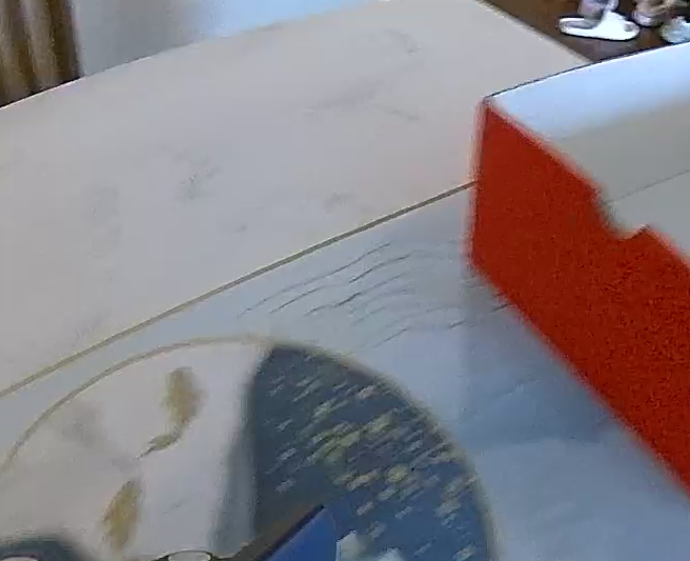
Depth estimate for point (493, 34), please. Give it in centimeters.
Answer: The depth is 65.7 centimeters.
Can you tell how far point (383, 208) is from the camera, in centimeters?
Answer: I'd estimate 48.8 centimeters.
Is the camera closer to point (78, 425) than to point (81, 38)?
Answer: yes
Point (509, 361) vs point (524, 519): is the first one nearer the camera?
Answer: no
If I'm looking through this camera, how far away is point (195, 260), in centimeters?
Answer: It's about 46.4 centimeters away.
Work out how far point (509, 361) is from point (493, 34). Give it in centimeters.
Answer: Estimated: 36.9 centimeters.
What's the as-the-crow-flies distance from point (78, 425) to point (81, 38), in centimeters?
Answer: I'd say 103.1 centimeters.
